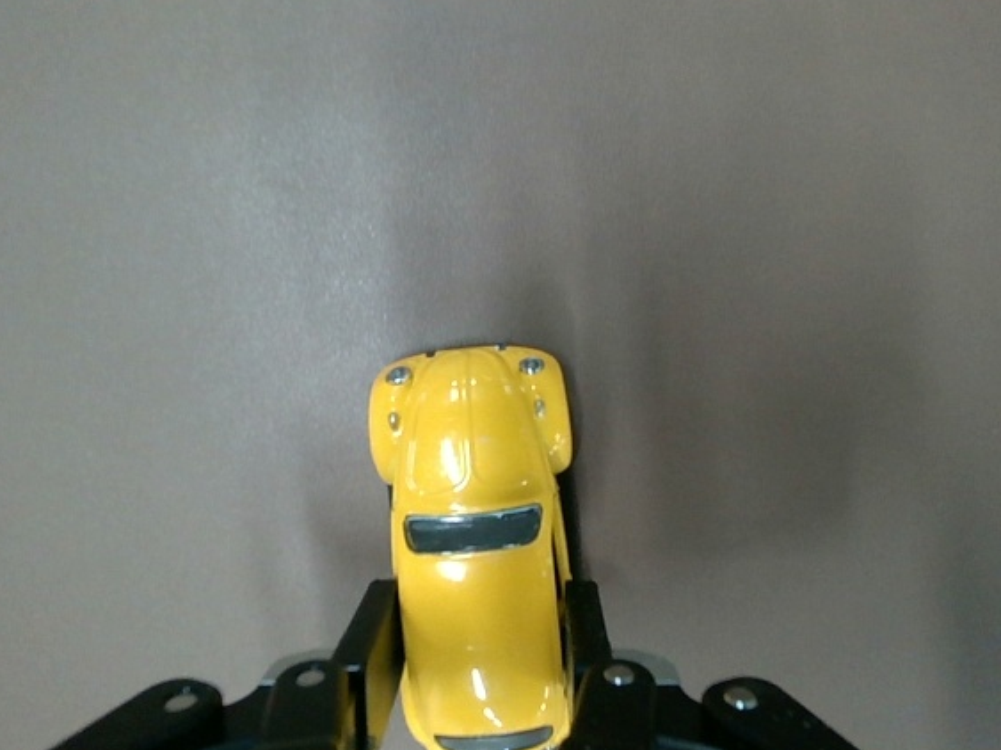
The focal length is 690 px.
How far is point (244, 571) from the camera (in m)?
0.178
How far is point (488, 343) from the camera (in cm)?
17.5
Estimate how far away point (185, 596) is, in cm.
17.8
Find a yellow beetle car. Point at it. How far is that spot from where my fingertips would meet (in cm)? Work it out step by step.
Where the fingertips would meet: at (481, 618), depth ≈ 16.4 cm
Yellow beetle car: at (470, 422), depth ≈ 14.8 cm
Ahead = object depth - fingertip depth = 14.8 - 16.4 = -1.6 cm
Right of the fingertips ≈ -0.1 cm
Down from the fingertips ≈ -4.8 cm
Straight-line distance = sqrt(ahead^2 + right^2 + down^2) = sqrt((-1.6)^2 + (-0.1)^2 + (-4.8)^2) = 5.1 cm
